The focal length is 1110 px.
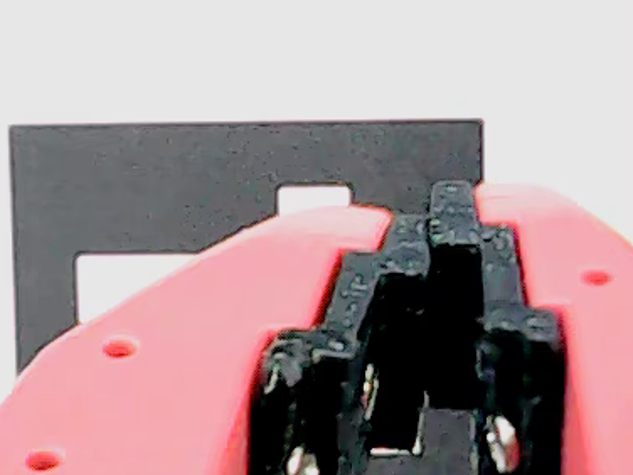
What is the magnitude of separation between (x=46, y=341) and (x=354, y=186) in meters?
0.02

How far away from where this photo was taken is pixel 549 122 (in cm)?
7.2

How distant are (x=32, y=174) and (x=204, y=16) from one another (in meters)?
0.02

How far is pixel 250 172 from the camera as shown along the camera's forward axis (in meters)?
0.07

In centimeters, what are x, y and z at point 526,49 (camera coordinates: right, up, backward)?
(1.4, 1.2, -7.1)

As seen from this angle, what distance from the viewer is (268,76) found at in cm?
7.4

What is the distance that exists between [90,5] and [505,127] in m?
0.03

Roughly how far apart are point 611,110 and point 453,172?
1.1 cm

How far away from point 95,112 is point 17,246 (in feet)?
0.04

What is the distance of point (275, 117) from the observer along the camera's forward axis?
7.4cm

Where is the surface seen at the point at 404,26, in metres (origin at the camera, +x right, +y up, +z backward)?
(0.006, 0.014, -0.072)

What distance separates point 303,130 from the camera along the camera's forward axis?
0.07m

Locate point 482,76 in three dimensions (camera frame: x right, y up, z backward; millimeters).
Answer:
(11, 11, -72)

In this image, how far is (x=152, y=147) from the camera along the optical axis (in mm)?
75

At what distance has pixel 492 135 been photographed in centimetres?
7.2

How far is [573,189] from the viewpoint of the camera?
0.235ft

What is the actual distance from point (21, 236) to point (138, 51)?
1.5 cm

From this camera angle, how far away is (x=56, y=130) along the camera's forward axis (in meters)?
0.08
